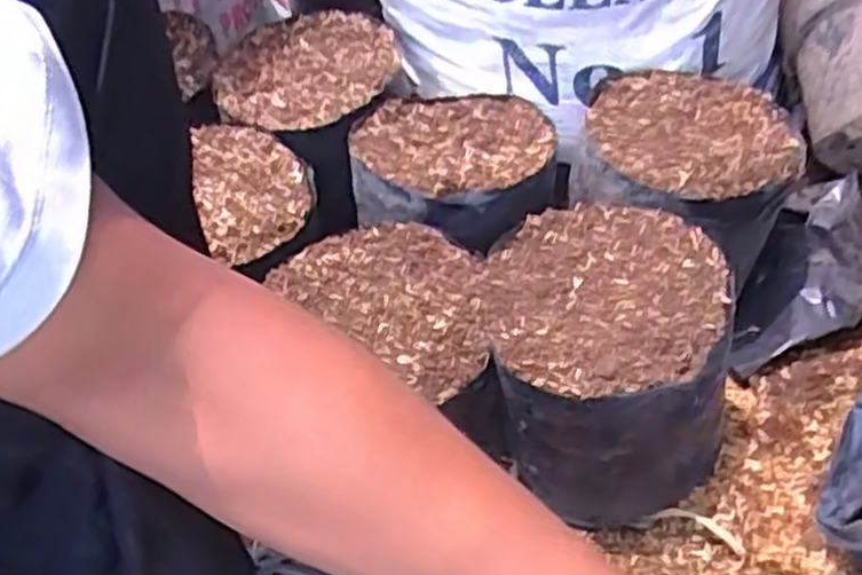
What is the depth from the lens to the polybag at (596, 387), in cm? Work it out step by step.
Edges: (604, 204), (604, 530)
Real size parallel to the image plane ≈ 21.9 cm
Apparent size = 530 - 204 = 326 px
Focal length ≈ 860 px
Depth = focal length · real size / apparent size = 860 · 21.9 / 326 = 57.8 cm
